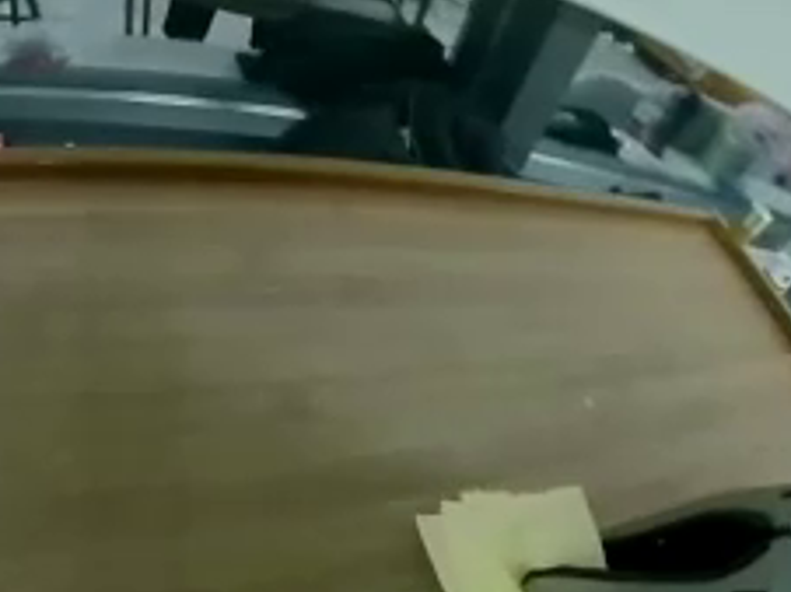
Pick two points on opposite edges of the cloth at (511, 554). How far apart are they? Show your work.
True size ≈ 6.7 cm
Edges: (429, 557), (601, 551)
Size in pixels = √((601 − 429)² + (557 − 551)²) = 172 px
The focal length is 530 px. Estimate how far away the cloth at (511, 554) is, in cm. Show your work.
Distance = focal length × true size / size in pixels = 530 × 6.7 / 172 = 20.6 cm
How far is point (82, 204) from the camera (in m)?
0.238
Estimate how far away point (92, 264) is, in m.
0.224
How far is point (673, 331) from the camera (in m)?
0.343
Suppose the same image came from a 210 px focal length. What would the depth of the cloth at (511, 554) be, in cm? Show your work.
Distance = focal length × true size / size in pixels = 210 × 6.7 / 172 = 8.2 cm
